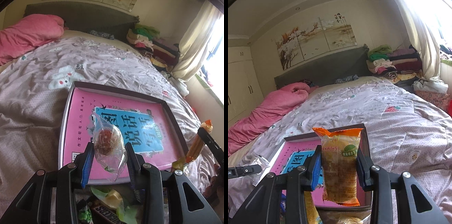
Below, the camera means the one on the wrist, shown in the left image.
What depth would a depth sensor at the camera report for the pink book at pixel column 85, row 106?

24.2 cm

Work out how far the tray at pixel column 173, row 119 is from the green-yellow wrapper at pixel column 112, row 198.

28.4 cm

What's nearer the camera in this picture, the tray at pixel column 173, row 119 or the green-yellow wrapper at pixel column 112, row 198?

the green-yellow wrapper

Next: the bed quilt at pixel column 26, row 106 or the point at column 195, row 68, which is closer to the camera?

the bed quilt at pixel column 26, row 106

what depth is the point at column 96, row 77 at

36.2 cm

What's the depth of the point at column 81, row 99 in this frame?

25.0 cm

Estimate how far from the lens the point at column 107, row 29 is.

144.0 cm

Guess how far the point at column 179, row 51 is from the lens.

143.5 cm

